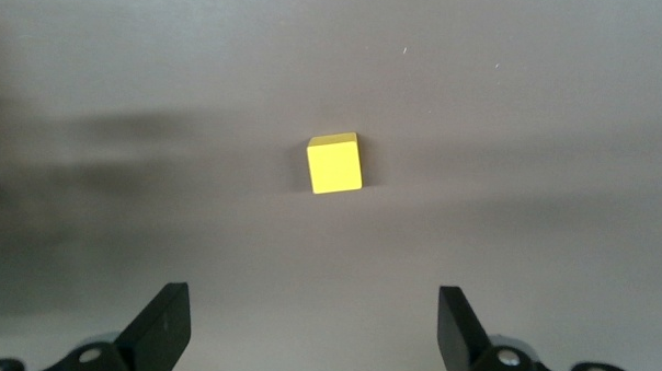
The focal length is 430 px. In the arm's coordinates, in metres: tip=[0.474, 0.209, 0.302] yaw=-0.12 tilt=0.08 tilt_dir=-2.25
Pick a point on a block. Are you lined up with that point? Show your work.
Block: pixel (334, 163)
Going straight down, the gripper lands at: (343, 155)
Error right in the picture ≈ -0.009 m
Error up in the picture ≈ -0.008 m
Picture right, in the arm's axes = (cos(yaw), sin(yaw)) = (cos(-0.12), sin(-0.12)) = (0.993, -0.120)
Picture up, in the arm's axes = (-sin(yaw), cos(yaw)) = (0.120, 0.993)
Move = error right * picture right + error up * picture up = -0.009 * (0.993, -0.120) + (-0.008) * (0.120, 0.993) = (-0.010, -0.007) m
Goal = tip + move = (0.474, 0.209) + (-0.010, -0.007) = (0.464, 0.202) m
Distance to move = sqrt((-0.010)^2 + (-0.007)^2) = 0.012 m
Lined up (within 0.02 m)? 0.012 < 0.02, so yes
